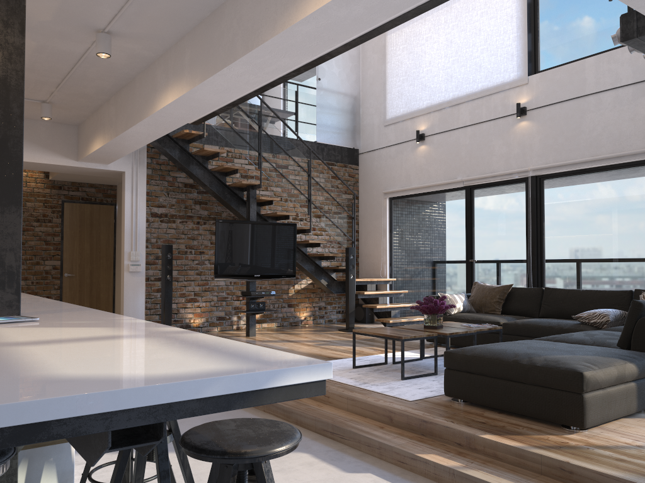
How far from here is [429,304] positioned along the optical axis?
5.00 metres

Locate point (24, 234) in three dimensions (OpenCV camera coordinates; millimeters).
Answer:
(-4319, -220, 8088)

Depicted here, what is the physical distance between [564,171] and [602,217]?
718mm

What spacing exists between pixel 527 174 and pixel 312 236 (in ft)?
11.4

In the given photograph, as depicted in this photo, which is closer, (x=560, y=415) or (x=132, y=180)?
(x=560, y=415)

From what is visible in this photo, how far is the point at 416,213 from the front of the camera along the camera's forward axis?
338 inches

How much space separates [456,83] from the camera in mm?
7870

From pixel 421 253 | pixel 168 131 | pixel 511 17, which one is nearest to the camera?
pixel 168 131

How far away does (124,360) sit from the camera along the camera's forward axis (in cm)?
123

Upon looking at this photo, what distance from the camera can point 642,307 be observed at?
12.4ft

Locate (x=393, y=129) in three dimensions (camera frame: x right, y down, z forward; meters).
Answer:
(1.14, -1.93, 8.90)

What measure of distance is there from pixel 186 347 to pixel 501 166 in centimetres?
656

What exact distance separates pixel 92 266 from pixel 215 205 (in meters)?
2.30

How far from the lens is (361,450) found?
3.37m

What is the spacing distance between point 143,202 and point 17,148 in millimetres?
5119

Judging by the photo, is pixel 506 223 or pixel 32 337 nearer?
pixel 32 337

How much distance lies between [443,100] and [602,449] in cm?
617

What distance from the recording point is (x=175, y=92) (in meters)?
4.35

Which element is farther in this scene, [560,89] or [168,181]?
[168,181]

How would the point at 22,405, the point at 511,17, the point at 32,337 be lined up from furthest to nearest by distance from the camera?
the point at 511,17, the point at 32,337, the point at 22,405

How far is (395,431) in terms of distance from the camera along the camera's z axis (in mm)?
3437

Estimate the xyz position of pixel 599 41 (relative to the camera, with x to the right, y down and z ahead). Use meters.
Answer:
(3.14, -2.36, 6.32)

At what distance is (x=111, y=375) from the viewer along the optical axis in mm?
1061
